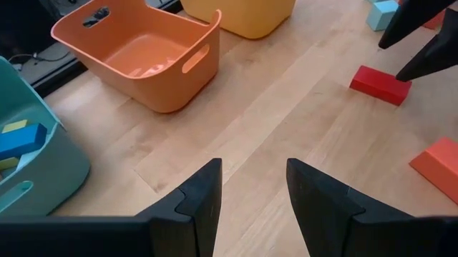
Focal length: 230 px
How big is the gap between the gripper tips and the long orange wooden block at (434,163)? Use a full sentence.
From the fingertips, the distance to the long orange wooden block at (434,163) comes to 199 mm.
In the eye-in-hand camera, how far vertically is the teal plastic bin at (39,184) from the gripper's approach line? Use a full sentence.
The up/down offset of the teal plastic bin at (39,184) from the tool axis, in the gripper frame, is 59 mm down.
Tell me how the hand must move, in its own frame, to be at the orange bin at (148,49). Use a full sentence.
To bring the fingertips to the orange bin at (148,49), the gripper must move 146 mm to the left, 52 mm up and 302 mm forward.
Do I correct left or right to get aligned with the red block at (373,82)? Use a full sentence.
In this image, the red block at (373,82) sits on the gripper's right.
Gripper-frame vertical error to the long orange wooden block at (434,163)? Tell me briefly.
Move 43 mm down.
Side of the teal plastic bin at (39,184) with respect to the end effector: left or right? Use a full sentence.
To line up with the teal plastic bin at (39,184), the gripper must shift left.
